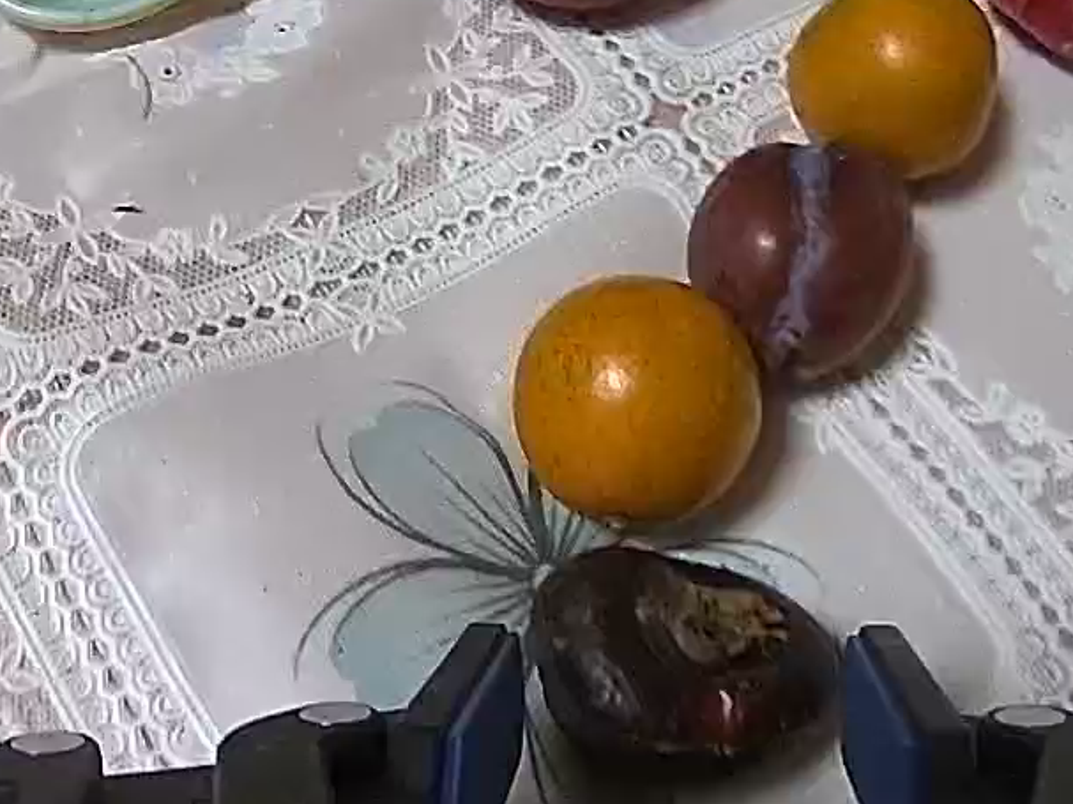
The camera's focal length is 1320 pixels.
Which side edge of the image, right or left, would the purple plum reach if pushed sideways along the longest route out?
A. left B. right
A
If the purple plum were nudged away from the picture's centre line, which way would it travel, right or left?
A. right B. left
A
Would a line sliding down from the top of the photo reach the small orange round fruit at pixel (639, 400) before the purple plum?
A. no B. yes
A
